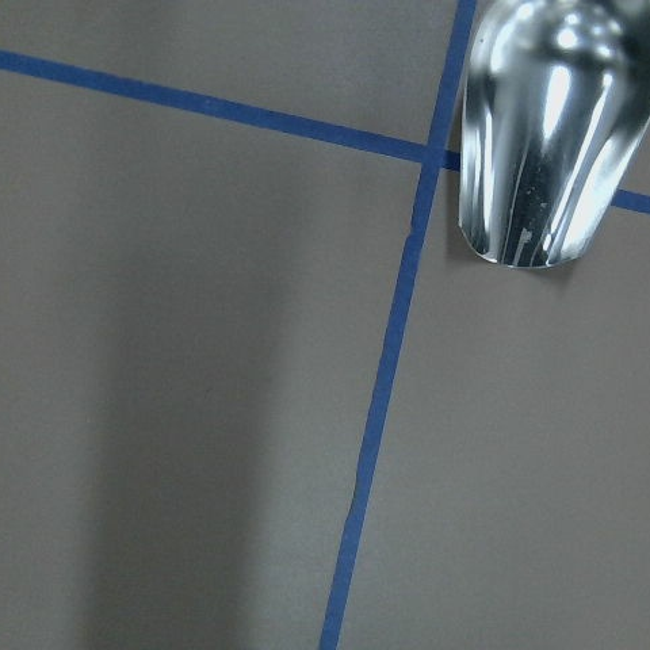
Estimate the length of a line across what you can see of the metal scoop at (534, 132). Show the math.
True span ~ 9.0 cm
Edge pixels: (461, 130), (641, 136)
Span in pixels = sqrt((641 - 461)**2 + (136 - 130)**2) = 180 px
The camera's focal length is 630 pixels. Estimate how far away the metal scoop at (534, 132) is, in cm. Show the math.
Distance from the camera = focal length * true span / span in pixels = 630 * 9.0 / 180 = 31.5 cm
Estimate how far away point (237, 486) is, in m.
0.341
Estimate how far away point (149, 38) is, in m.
0.326
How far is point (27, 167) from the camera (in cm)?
32.6
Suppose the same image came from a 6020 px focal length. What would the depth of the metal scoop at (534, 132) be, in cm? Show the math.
Distance from the camera = focal length * true span / span in pixels = 6020 * 9.0 / 180 = 301.0 cm
